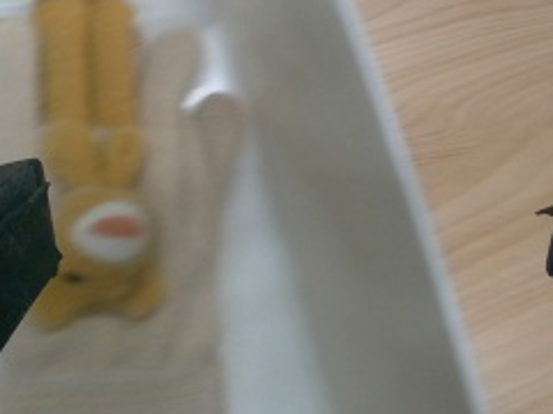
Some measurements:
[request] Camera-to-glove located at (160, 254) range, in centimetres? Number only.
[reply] 19.9
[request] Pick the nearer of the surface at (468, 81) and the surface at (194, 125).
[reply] surface at (194, 125)
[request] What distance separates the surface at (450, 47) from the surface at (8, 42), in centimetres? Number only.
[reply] 21.9
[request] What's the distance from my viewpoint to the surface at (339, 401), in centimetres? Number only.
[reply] 21.3
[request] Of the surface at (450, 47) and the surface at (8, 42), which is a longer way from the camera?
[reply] surface at (450, 47)
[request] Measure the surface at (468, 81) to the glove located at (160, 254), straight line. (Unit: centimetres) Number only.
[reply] 18.7
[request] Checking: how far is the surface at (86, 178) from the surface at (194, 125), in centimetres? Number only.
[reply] 5.3
